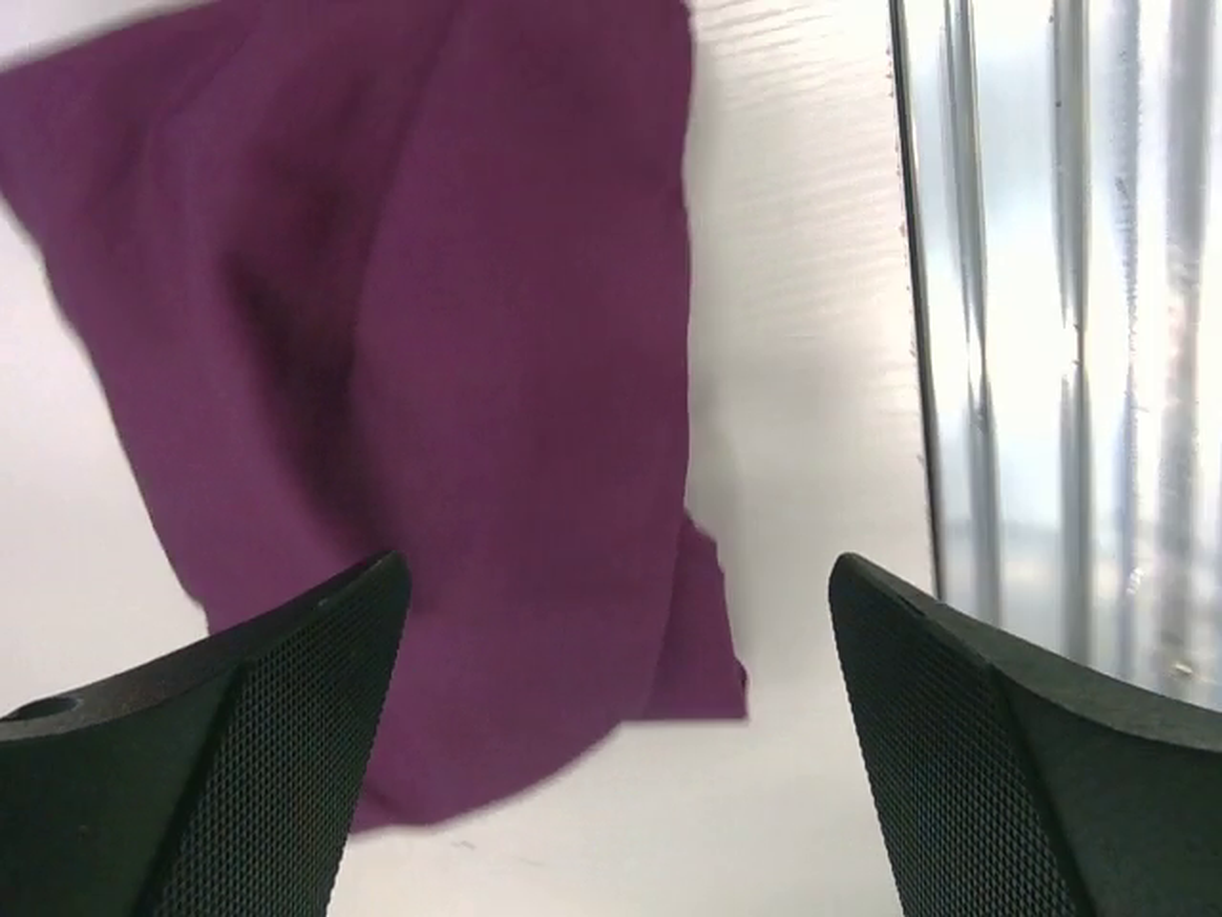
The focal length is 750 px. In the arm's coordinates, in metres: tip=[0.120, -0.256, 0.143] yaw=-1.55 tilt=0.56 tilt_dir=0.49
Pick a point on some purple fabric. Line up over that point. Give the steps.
Purple fabric: at (363, 243)
Spot straight below the gripper: (723, 392)
Gap right in the picture ~ -0.112 m
Gap up in the picture ~ 0.052 m
Picture right, in the arm's axes = (cos(yaw), sin(yaw)) = (cos(-1.55), sin(-1.55)) = (0.021, -1.000)
Picture up, in the arm's axes = (-sin(yaw), cos(yaw)) = (1.000, 0.021)
Move = gap right * picture right + gap up * picture up = -0.112 * (0.021, -1.000) + 0.052 * (1.000, 0.021) = (0.050, 0.113) m
New position = tip + move = (0.120, -0.256) + (0.050, 0.113) = (0.170, -0.143) m
Distance to move = sqrt(0.050**2 + 0.113**2) = 0.124 m
Lined up already (within 0.02 m)? 0.124 >= 0.02, so no
